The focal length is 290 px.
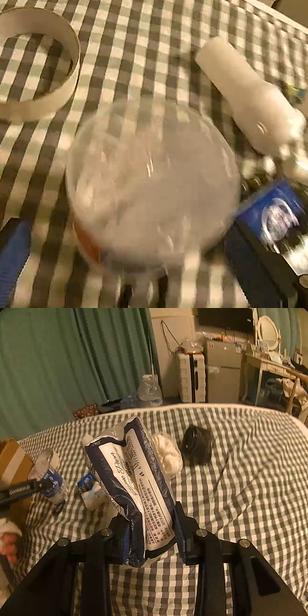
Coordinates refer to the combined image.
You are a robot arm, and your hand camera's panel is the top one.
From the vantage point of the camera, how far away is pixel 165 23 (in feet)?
0.76

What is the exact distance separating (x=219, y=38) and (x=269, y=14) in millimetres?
123

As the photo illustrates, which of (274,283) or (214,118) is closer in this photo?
(274,283)

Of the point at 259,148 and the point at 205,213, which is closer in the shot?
the point at 205,213

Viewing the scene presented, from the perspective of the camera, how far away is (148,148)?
100mm

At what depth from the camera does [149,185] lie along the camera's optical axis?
0.09 meters

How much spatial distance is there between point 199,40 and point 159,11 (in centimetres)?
4.4

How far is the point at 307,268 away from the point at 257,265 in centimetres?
11.2

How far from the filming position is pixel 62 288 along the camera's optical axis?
14.0 centimetres

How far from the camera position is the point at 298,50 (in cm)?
26.5

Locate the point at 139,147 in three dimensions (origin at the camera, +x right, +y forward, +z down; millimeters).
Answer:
(-5, 99, -2)

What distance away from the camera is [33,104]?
161 millimetres

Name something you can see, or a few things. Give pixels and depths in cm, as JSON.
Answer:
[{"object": "checked cloth", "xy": [138, 12], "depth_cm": 22.8}]

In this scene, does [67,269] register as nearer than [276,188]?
Yes

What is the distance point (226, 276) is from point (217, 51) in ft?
0.52

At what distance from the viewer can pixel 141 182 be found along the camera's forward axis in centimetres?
9.4

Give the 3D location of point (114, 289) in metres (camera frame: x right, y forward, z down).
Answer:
(-0.021, 0.147, 0.075)

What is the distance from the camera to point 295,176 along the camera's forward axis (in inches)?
7.84
